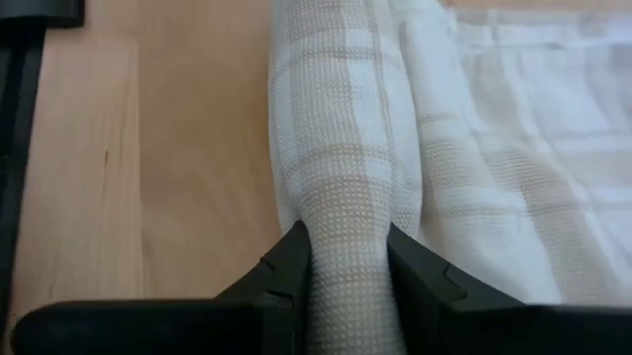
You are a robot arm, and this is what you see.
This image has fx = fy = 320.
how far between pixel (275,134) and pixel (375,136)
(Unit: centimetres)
They're about 3.5cm apart.
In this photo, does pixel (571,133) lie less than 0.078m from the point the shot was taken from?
no
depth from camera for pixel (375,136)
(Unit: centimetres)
That's 9.9cm.
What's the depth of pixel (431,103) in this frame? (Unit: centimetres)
14.6cm, roughly.
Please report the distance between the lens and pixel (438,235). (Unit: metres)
Depth: 0.124m.
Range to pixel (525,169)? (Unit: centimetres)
Approximately 14.2cm.
